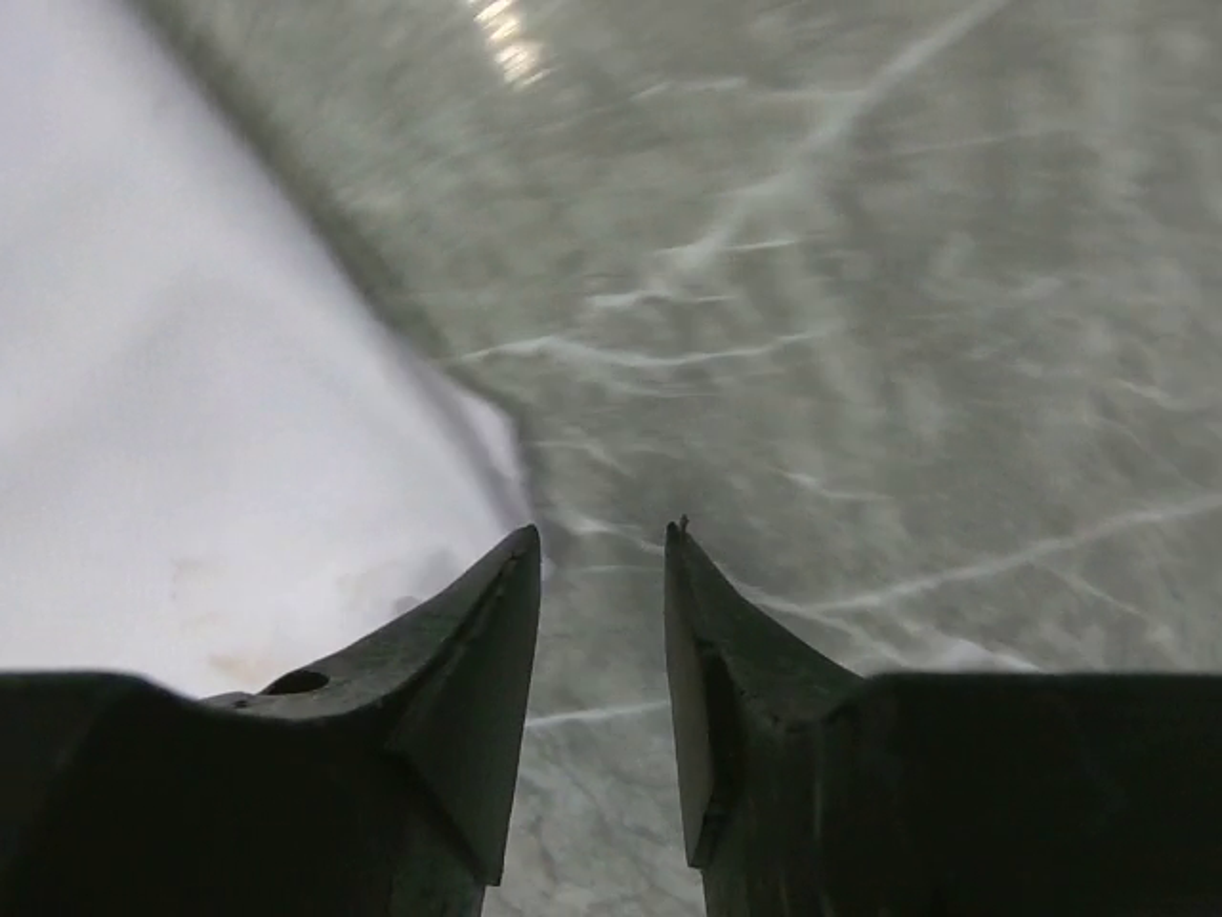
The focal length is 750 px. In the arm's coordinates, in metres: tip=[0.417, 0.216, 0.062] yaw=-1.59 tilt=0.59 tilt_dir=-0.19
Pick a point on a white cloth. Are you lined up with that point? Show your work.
White cloth: pixel (239, 472)
Spot straight below the gripper: (588, 477)
Gap right in the image ≈ -0.077 m
Gap up in the image ≈ 0.011 m
Image right, in the arm's axes = (cos(yaw), sin(yaw)) = (cos(-1.59), sin(-1.59)) = (-0.019, -1.000)
Image up, in the arm's axes = (-sin(yaw), cos(yaw)) = (1.000, -0.019)
Move = gap right * image right + gap up * image up = -0.077 * (-0.019, -1.000) + 0.011 * (1.000, -0.019) = (0.012, 0.077) m
Target = tip + move = (0.417, 0.216) + (0.012, 0.077) = (0.429, 0.293) m
Distance to move = sqrt(0.012^2 + 0.077^2) = 0.078 m
Lined up (within 0.02 m)? 0.078 >= 0.02, so no
